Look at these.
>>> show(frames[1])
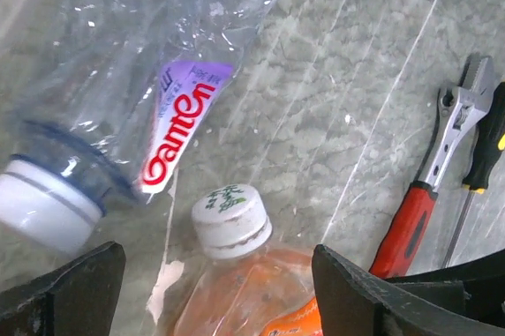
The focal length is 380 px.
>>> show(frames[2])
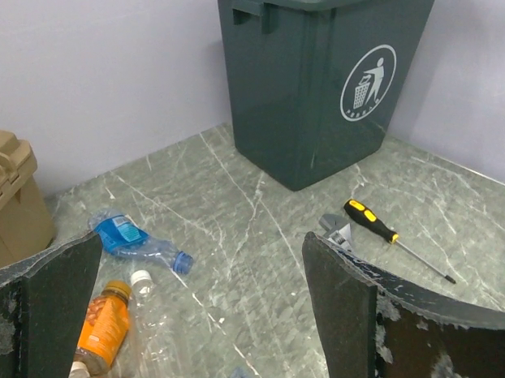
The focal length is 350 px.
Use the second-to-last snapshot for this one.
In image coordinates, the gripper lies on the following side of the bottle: right.
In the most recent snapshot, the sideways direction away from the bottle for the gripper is right.
